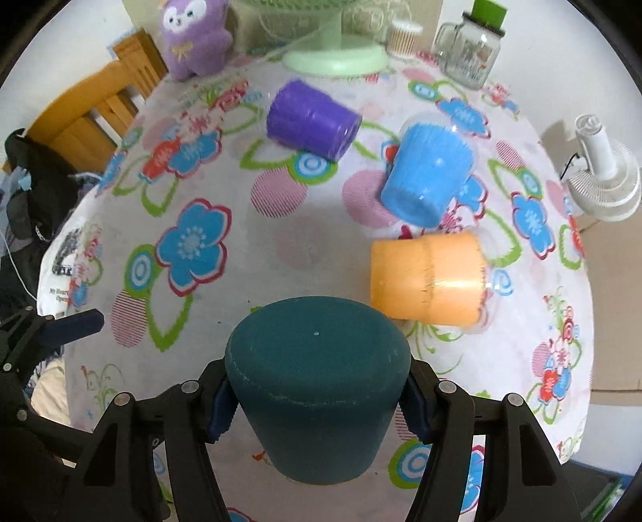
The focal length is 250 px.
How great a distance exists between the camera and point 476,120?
25.0 centimetres

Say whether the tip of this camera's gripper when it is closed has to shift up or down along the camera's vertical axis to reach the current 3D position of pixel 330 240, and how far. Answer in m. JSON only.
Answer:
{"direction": "up", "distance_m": 0.066}

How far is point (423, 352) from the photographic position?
0.595 feet

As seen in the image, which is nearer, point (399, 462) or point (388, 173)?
point (399, 462)

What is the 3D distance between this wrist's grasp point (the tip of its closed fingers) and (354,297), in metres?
0.074

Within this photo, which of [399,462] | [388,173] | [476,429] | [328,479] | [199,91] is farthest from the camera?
[199,91]

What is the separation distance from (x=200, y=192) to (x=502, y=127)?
16.89 inches

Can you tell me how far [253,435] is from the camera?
0.168m

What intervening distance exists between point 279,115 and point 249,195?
82 millimetres

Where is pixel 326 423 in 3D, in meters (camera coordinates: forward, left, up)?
(0.064, -0.002, -0.044)

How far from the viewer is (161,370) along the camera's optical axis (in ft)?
0.601

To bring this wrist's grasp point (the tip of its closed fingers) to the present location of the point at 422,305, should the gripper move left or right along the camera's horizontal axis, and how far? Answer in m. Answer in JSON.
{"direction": "right", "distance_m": 0.063}

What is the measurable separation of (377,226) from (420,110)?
197mm

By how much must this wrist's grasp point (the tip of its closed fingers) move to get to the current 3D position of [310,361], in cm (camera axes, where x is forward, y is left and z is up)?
(-5.7, 0.4, 1.0)

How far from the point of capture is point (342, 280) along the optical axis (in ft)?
0.654

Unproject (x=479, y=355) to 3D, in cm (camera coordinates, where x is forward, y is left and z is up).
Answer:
(17.7, -14.2, -7.1)

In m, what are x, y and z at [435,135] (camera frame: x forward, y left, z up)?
(0.160, -0.093, 0.111)

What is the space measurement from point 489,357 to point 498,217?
0.479 ft

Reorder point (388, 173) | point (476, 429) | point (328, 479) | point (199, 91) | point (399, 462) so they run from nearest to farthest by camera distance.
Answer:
point (476, 429)
point (328, 479)
point (399, 462)
point (388, 173)
point (199, 91)

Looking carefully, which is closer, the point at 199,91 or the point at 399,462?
the point at 399,462

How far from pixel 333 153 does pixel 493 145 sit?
0.771ft

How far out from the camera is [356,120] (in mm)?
187

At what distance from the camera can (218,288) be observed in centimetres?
20.1

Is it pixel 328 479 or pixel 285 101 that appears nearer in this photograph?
pixel 328 479

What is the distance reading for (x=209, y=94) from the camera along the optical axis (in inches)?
11.00

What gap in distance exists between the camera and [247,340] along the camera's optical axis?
8.1 centimetres

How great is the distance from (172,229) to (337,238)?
167 mm
